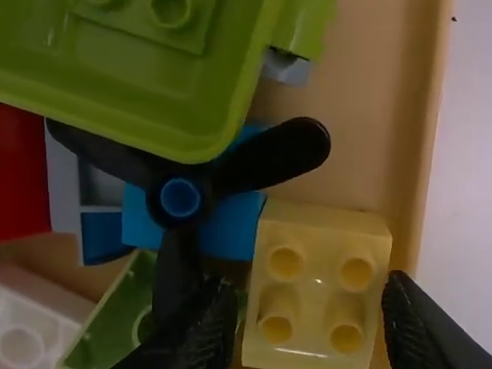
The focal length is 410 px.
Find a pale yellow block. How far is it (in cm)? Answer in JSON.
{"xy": [315, 292], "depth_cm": 9.4}
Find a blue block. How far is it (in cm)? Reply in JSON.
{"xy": [236, 225], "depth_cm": 9.3}
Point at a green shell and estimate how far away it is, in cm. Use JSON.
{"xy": [142, 64], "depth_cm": 8.3}
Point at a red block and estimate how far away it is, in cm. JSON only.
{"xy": [4, 174], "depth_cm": 9.3}
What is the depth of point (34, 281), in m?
0.112
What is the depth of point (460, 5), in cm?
10.5
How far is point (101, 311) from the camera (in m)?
0.098
